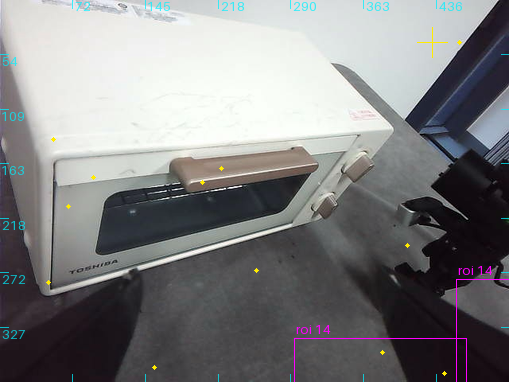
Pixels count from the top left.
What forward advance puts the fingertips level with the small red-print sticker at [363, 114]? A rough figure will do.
0.30m
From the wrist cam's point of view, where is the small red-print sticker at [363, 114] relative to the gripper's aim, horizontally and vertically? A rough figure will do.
Right by 0.11m, then up by 0.01m
